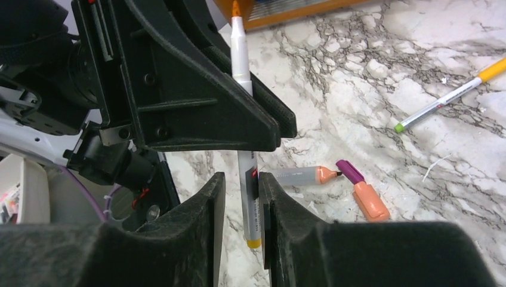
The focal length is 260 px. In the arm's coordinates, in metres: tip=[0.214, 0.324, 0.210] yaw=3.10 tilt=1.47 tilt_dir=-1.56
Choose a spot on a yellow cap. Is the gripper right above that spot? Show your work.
Yellow cap: pixel (253, 243)
Spot straight below the gripper: (243, 177)
Gap right in the image ≈ -0.008 m (measured in the arm's xy plane; from this camera angle, the point appears right of the landing spot)
Gap up in the image ≈ -0.031 m
Image right, in the arm's axes = (cos(yaw), sin(yaw)) = (cos(3.10), sin(3.10)) = (-0.999, 0.042)
Image up, in the arm's axes = (-sin(yaw), cos(yaw)) = (-0.042, -0.999)
Move = gap right · image right + gap up · image up = -0.008 · (-0.999, 0.042) + (-0.031) · (-0.042, -0.999) = (0.009, 0.031) m
Goal = tip + move = (0.214, 0.324) + (0.009, 0.031) = (0.223, 0.355) m
Distance to move = √(0.009² + 0.031²) = 0.032 m
Lined up (within 0.02 m)? 0.032 ≥ 0.02, so no
